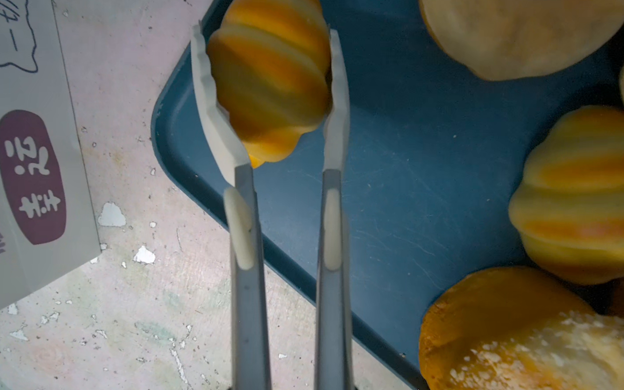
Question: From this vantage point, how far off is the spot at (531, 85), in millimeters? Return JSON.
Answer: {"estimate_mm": 185}

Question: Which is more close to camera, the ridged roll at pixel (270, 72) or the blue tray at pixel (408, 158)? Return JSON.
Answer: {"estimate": "ridged roll"}

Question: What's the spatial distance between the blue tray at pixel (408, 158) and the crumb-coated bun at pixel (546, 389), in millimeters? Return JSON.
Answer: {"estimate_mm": 125}

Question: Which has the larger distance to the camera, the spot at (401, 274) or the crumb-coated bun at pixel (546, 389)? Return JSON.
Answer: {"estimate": "spot at (401, 274)"}

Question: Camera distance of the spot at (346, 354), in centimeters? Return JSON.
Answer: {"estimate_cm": 7.3}

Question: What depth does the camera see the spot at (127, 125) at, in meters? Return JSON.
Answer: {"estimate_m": 0.197}

